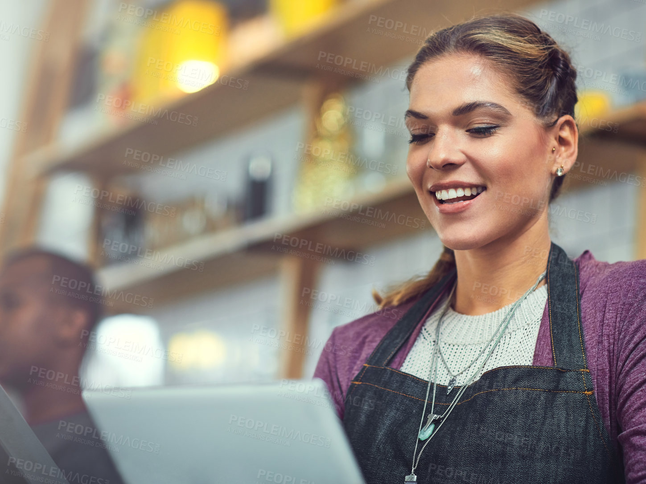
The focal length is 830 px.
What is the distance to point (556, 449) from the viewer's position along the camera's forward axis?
110cm

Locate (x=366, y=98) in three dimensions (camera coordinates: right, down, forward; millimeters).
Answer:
(146, -484, 2798)

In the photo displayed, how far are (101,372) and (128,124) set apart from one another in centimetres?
109

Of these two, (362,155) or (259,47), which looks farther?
(259,47)

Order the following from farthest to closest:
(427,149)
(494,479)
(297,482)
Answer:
(427,149) → (494,479) → (297,482)

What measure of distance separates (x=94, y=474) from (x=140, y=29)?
7.12 ft

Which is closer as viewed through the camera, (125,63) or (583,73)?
(583,73)

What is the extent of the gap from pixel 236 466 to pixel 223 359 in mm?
2387

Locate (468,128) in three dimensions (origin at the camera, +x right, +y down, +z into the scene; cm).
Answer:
(23, -18, 128)

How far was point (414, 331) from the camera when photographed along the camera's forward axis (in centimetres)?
144

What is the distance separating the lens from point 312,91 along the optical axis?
8.70 ft

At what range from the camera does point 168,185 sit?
3701mm

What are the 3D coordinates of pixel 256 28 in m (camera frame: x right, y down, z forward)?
(-0.24, -0.77, 3.02)

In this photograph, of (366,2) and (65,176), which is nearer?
(366,2)

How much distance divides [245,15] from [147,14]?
2.06ft

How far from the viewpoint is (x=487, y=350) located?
1.32m

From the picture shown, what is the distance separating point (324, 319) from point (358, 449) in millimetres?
1474

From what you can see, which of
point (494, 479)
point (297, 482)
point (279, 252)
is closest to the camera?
point (297, 482)

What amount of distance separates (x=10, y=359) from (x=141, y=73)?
135cm

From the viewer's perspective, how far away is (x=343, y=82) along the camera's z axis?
2656 millimetres

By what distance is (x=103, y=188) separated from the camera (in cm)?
368

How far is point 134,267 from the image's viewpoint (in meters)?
3.23

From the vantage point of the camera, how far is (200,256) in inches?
115
